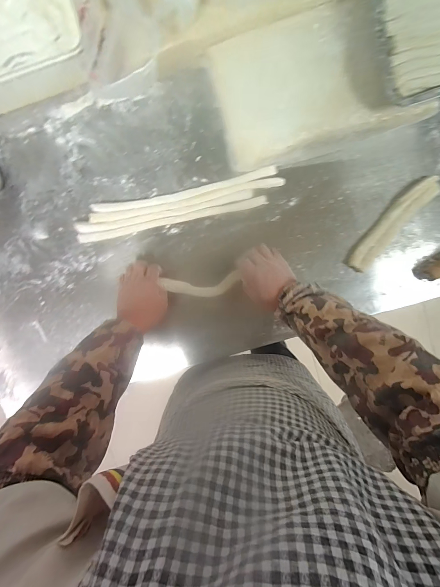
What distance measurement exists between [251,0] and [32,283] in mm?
652

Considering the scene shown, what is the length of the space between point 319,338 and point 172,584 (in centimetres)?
31.9

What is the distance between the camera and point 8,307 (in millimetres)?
585

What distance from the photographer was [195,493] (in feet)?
0.655

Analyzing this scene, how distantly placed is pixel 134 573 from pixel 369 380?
303mm

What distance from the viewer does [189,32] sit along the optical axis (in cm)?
44.8

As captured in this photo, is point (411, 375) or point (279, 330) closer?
point (411, 375)

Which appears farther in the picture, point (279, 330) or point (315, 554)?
point (279, 330)

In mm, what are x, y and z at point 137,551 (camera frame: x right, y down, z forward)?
(-51, 161, 170)

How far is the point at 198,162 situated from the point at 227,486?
534 millimetres

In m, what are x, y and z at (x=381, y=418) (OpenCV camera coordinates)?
(0.192, 0.148, 0.323)

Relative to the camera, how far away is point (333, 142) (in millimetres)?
503

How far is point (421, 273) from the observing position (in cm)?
56.2

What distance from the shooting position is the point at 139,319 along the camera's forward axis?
0.473m

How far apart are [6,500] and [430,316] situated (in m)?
1.788

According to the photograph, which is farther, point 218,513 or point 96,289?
point 96,289

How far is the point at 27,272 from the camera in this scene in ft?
1.896

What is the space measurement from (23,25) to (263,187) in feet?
1.794

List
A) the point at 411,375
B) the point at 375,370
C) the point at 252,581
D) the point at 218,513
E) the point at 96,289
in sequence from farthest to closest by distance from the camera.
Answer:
the point at 96,289 → the point at 375,370 → the point at 411,375 → the point at 218,513 → the point at 252,581

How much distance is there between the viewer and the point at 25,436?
306mm

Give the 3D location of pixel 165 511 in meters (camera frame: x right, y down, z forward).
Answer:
(-0.038, 0.152, 0.190)

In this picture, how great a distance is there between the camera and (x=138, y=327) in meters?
0.466

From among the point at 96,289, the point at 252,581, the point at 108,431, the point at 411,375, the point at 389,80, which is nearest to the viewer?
the point at 252,581
